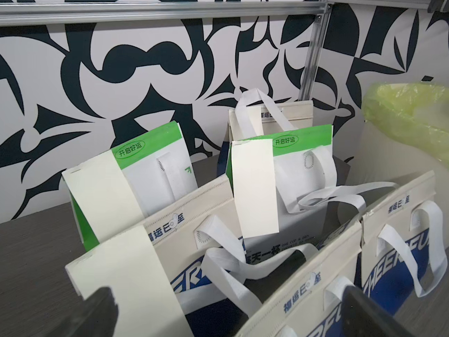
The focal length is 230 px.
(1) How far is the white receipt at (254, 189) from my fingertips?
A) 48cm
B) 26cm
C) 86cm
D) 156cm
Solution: B
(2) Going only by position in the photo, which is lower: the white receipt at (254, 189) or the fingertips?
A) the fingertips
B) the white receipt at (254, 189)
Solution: A
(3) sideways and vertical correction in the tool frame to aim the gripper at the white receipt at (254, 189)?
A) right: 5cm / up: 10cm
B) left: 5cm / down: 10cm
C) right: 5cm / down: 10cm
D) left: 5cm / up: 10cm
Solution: C
